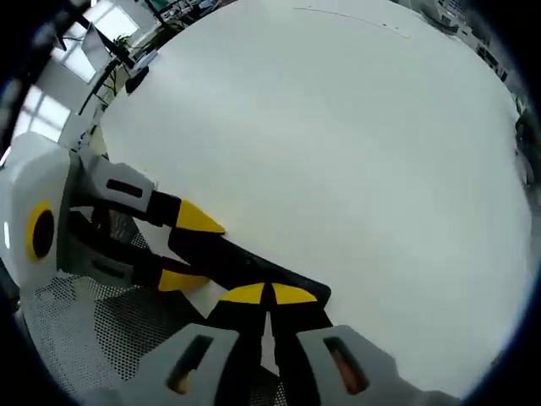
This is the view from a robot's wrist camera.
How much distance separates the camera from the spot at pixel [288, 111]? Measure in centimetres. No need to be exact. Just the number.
16
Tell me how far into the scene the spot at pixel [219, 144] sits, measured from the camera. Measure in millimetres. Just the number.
173
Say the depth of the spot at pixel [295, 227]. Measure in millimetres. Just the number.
137
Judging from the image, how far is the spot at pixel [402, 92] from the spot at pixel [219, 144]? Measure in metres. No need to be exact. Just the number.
0.23
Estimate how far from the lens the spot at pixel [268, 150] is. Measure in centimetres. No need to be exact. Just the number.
16
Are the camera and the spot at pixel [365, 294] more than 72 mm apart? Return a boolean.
True
